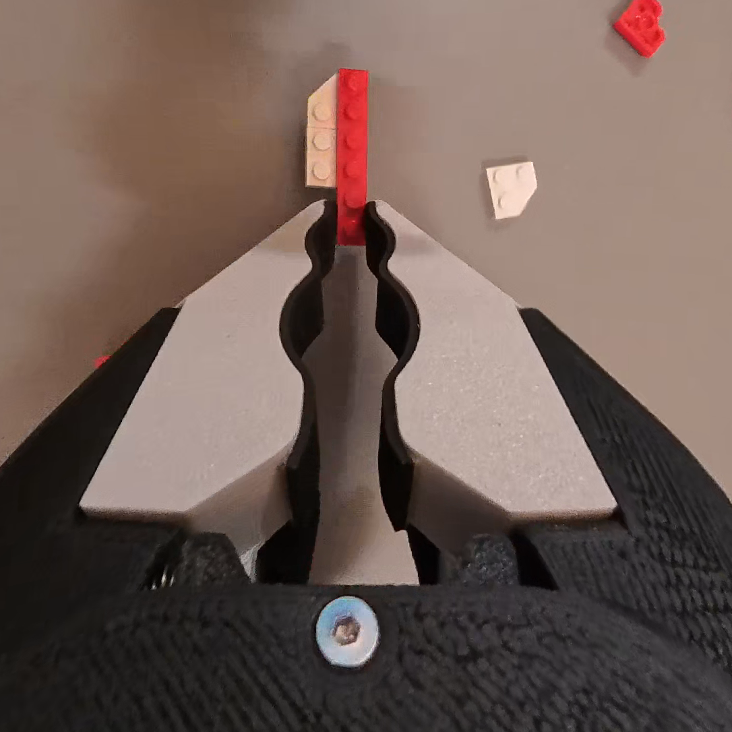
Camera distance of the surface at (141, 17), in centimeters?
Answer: ~13.6 centimeters
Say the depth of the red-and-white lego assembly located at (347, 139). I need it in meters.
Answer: ~0.135 meters
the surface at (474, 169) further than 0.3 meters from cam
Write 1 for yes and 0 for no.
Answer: 0
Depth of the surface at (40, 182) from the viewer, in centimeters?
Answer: ~13.9 centimeters
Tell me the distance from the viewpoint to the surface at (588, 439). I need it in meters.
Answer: ~0.077 meters
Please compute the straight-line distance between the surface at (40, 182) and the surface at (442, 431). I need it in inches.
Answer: ~5.1 inches
